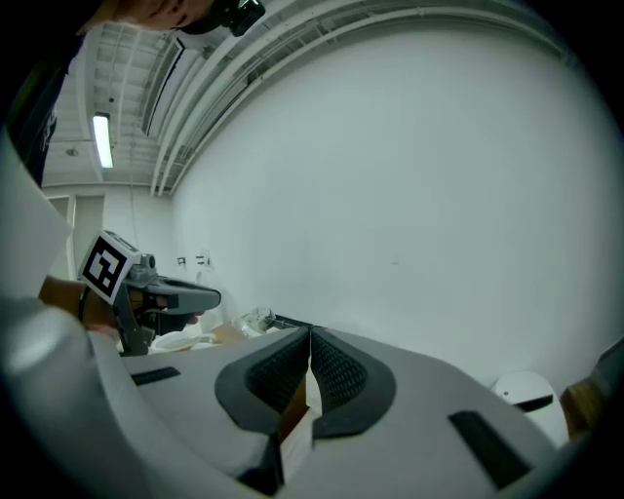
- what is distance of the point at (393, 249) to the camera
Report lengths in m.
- It's about 0.541 m away.
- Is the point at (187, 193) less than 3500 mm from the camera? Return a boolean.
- True
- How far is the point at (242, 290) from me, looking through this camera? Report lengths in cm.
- About 110.4 cm from the camera.
